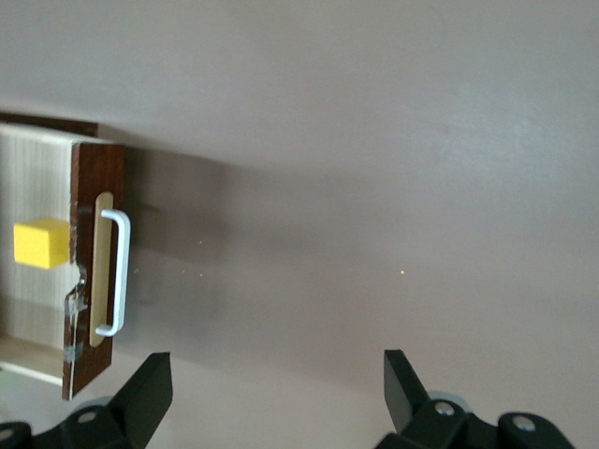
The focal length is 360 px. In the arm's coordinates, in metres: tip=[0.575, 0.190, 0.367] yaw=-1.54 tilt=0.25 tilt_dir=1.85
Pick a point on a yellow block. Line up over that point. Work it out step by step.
Yellow block: at (42, 238)
Spot straight below the gripper: (355, 222)
Offset right in the image ≈ -0.359 m
Offset up in the image ≈ -0.001 m
Image right, in the arm's axes = (cos(yaw), sin(yaw)) = (cos(-1.54), sin(-1.54)) = (0.031, -1.000)
Image up, in the arm's axes = (-sin(yaw), cos(yaw)) = (1.000, 0.031)
Move = offset right · image right + offset up · image up = -0.359 · (0.031, -1.000) + (-0.001) · (1.000, 0.031) = (-0.012, 0.359) m
New position = tip + move = (0.575, 0.190) + (-0.012, 0.359) = (0.563, 0.549) m
Distance to move = √((-0.012)² + 0.359²) = 0.359 m
Lined up to begin with (within 0.02 m)? 0.359 ≥ 0.02, so no
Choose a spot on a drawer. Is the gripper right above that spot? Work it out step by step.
Drawer: at (61, 175)
Spot straight below the gripper: (355, 222)
Offset right in the image ≈ -0.370 m
Offset up in the image ≈ 0.073 m
Image right, in the arm's axes = (cos(yaw), sin(yaw)) = (cos(-1.54), sin(-1.54)) = (0.031, -1.000)
Image up, in the arm's axes = (-sin(yaw), cos(yaw)) = (1.000, 0.031)
Move = offset right · image right + offset up · image up = -0.370 · (0.031, -1.000) + 0.073 · (1.000, 0.031) = (0.062, 0.372) m
New position = tip + move = (0.575, 0.190) + (0.062, 0.372) = (0.637, 0.562) m
Distance to move = √(0.062² + 0.372²) = 0.377 m
Lined up (within 0.02 m)? 0.377 ≥ 0.02, so no
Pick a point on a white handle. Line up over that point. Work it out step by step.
White handle: at (119, 217)
Spot straight below the gripper: (355, 222)
Offset right in the image ≈ -0.267 m
Offset up in the image ≈ 0.023 m
Image right, in the arm's axes = (cos(yaw), sin(yaw)) = (cos(-1.54), sin(-1.54)) = (0.031, -1.000)
Image up, in the arm's axes = (-sin(yaw), cos(yaw)) = (1.000, 0.031)
Move = offset right · image right + offset up · image up = -0.267 · (0.031, -1.000) + 0.023 · (1.000, 0.031) = (0.015, 0.268) m
New position = tip + move = (0.575, 0.190) + (0.015, 0.268) = (0.590, 0.458) m
Distance to move = √(0.015² + 0.268²) = 0.268 m
Lined up to begin with (within 0.02 m)? 0.268 ≥ 0.02, so no
